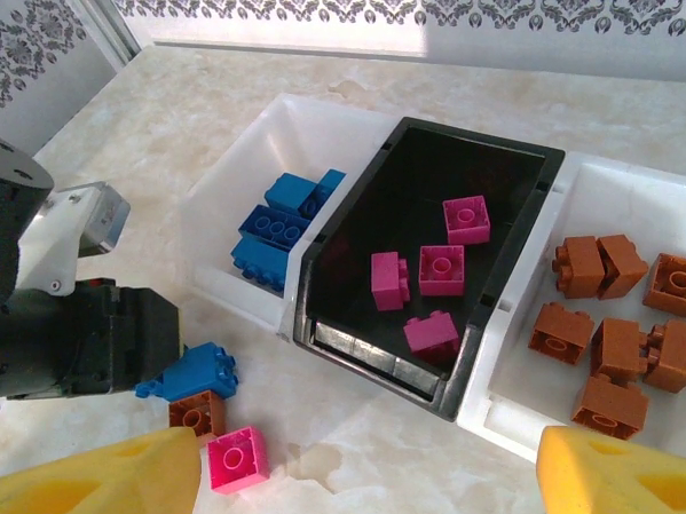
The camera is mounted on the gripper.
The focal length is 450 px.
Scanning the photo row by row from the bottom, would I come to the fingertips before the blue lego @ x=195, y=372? Yep.
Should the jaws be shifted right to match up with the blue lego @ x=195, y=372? Nope
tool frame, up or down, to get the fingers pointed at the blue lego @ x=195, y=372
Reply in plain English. In the gripper's frame, pointing straight at the blue lego @ x=195, y=372 requires the gripper to move down.
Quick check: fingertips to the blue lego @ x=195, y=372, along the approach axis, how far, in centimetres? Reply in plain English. Only counting the approach direction, the blue lego @ x=195, y=372 is forward of the fingertip plane by 18.5 cm.
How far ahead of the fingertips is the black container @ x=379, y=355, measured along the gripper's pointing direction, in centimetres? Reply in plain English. The approach-axis offset between the TCP and the black container @ x=379, y=355 is 16.3 cm.
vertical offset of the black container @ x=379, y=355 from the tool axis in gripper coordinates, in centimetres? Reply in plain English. The up/down move of the end effector in its own frame that lines it up with the black container @ x=379, y=355 is 9.2 cm down.
